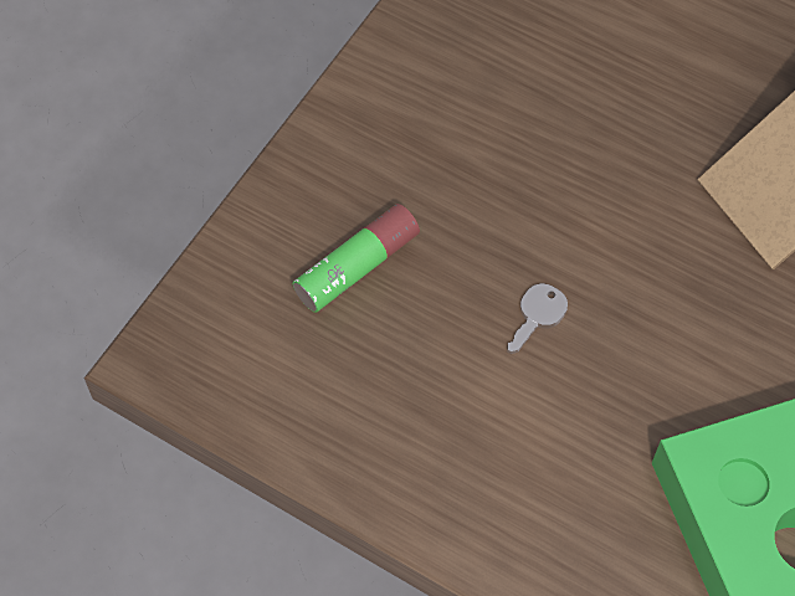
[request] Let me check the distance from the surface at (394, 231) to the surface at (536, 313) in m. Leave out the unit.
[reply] 0.078
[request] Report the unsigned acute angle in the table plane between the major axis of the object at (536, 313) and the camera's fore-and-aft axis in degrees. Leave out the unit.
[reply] 35
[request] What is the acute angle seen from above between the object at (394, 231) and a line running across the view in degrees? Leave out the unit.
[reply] 42
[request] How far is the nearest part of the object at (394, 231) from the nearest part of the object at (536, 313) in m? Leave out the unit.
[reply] 0.059
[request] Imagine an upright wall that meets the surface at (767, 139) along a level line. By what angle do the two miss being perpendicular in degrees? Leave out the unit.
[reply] 37
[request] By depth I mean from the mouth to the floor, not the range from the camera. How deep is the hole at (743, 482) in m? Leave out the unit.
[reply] 0.004
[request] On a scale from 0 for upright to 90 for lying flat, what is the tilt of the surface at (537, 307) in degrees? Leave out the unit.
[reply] 90
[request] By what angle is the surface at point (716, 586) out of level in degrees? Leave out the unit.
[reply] 90
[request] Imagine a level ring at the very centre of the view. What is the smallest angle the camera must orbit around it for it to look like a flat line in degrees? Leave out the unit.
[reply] 61
